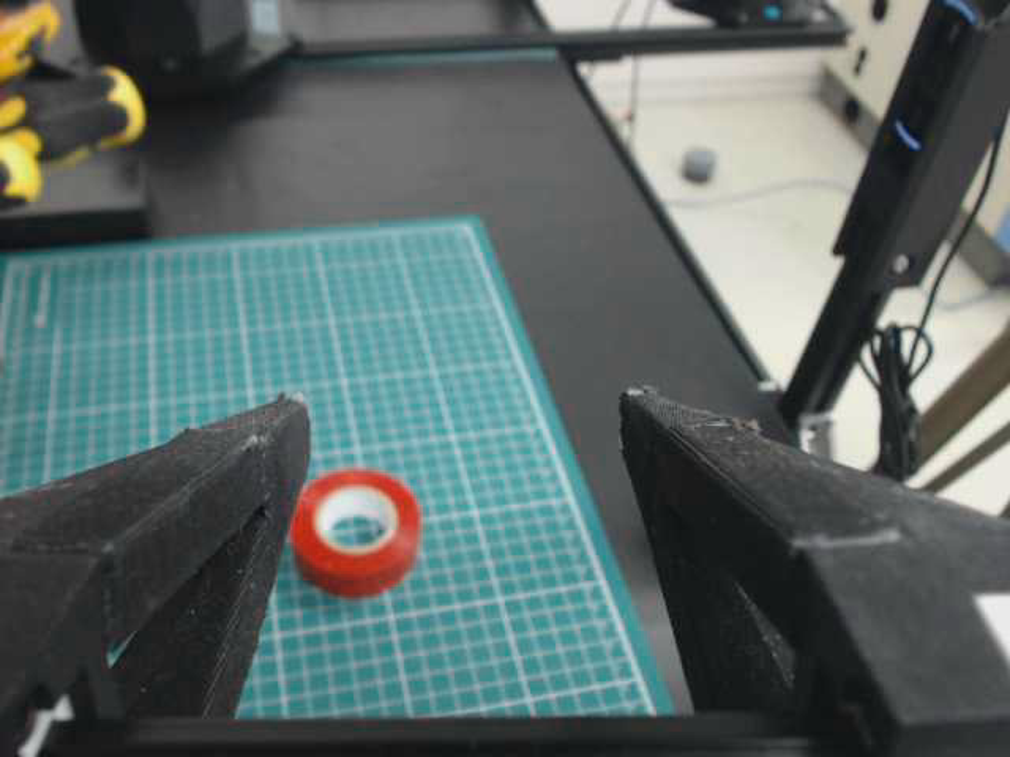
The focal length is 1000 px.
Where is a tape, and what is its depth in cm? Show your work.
Position in the image: (341, 568)
Opposite edges: (356, 470), (356, 596)
Span in pixels = 596 - 470 = 126 px
True span ≈ 6.1 cm
Depth = focal length · true span / span in pixels = 1000 · 6.1 / 126 = 48.4 cm
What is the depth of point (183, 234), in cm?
63.3
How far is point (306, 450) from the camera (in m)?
0.16
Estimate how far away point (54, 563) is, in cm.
9.1
